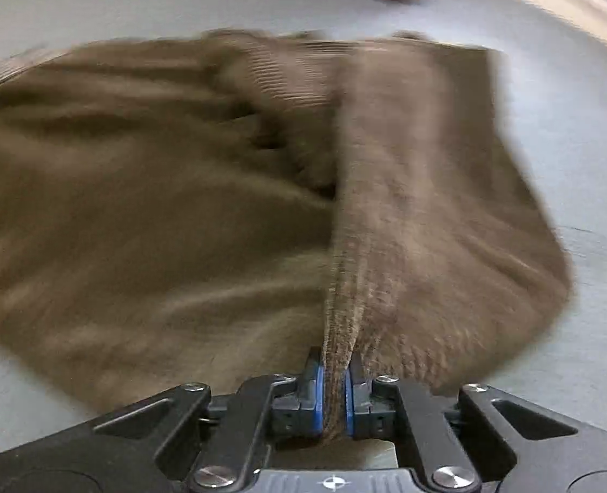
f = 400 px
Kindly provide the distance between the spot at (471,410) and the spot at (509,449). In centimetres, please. about 2 centimetres
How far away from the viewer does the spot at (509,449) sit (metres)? about 0.06 metres
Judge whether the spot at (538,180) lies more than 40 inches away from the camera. nope
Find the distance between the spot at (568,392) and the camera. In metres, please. about 0.25 metres
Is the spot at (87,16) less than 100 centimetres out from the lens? yep
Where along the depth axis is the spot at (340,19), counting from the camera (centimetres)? about 58 centimetres
